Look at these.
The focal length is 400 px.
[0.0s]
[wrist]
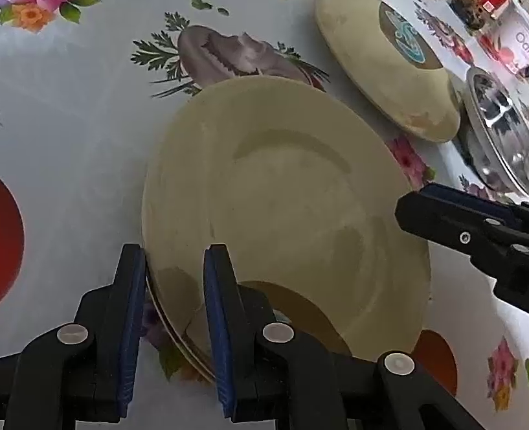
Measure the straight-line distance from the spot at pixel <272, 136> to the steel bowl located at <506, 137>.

It comes to 29.2 cm.

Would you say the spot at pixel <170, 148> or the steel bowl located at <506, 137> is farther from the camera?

The steel bowl located at <506, 137> is the farther one.

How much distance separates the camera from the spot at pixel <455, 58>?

40.5 cm.

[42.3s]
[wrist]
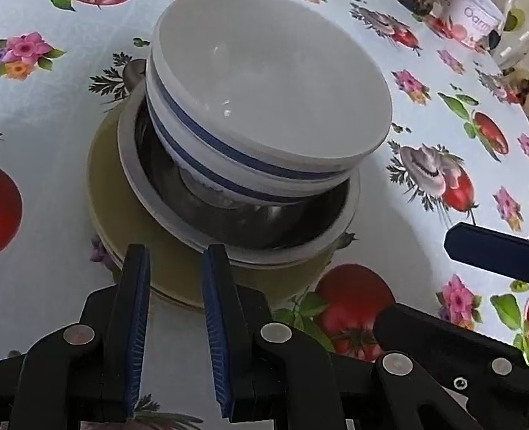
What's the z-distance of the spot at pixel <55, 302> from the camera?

18.1 cm from the camera.

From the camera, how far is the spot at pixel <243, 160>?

About 14.2 cm from the camera.

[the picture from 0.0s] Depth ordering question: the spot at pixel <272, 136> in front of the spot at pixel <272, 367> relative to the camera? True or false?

false

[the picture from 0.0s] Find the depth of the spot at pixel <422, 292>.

18.9 cm.

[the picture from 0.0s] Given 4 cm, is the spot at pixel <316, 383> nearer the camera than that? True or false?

false

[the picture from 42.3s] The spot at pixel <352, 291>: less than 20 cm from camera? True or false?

false

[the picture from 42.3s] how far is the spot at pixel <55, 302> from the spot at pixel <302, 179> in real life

About 13.7 cm apart.

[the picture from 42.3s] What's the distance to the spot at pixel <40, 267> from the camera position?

The camera is 18.6 cm from the spot at pixel <40, 267>.

